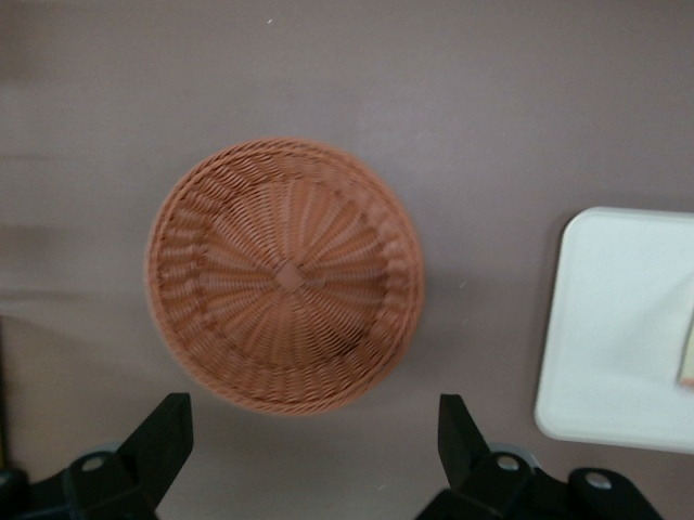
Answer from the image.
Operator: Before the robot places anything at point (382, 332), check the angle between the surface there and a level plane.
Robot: 52°
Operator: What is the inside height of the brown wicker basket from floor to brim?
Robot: 4.4 cm
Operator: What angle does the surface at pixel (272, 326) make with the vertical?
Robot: 86°
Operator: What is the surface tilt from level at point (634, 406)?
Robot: 0°
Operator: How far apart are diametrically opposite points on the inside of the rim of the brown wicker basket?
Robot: 27.4 cm
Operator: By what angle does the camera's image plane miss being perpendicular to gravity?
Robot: 9°
